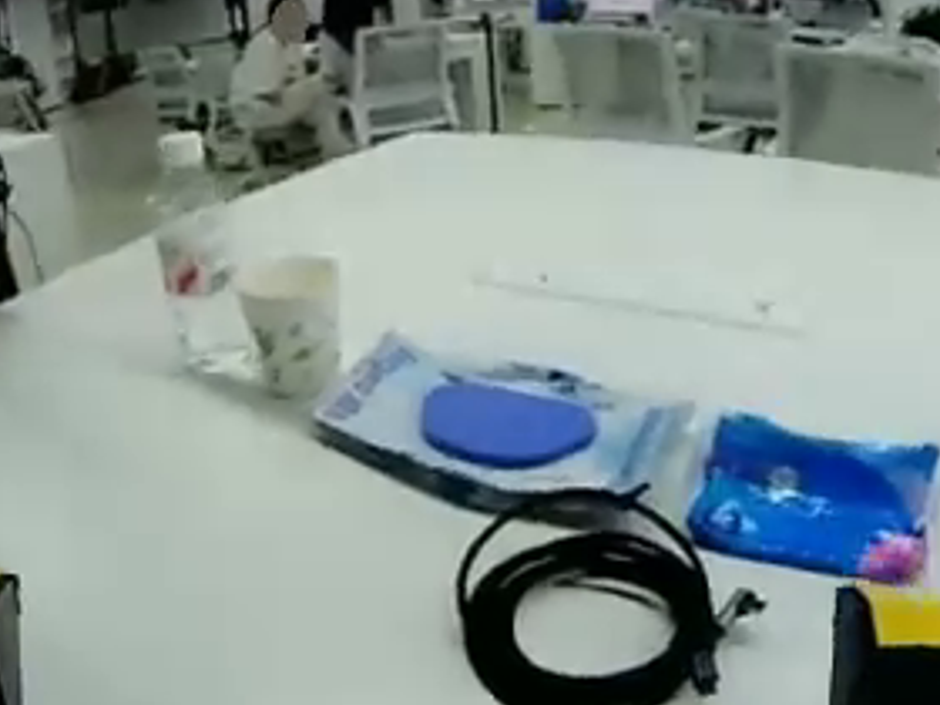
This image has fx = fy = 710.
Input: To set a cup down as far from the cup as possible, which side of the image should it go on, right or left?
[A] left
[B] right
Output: B
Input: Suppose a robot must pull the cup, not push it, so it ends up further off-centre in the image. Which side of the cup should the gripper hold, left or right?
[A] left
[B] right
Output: A
